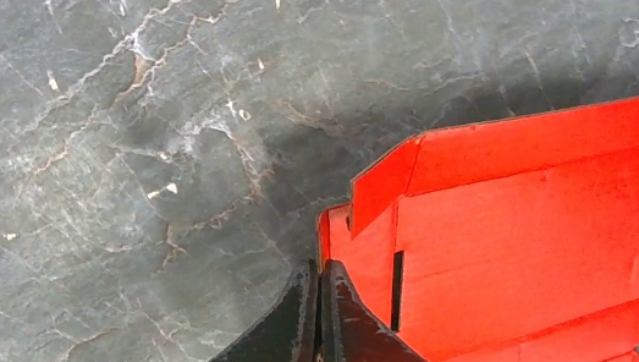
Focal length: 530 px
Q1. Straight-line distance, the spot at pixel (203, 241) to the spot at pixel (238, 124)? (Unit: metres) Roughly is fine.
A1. They're about 0.04 m apart.

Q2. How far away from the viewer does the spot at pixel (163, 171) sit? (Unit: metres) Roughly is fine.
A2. I'd estimate 0.16 m.

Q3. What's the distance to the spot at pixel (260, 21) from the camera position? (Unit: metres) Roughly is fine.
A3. Around 0.16 m.

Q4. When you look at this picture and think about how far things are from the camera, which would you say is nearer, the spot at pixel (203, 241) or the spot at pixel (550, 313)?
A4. It looks like the spot at pixel (203, 241) is nearer.

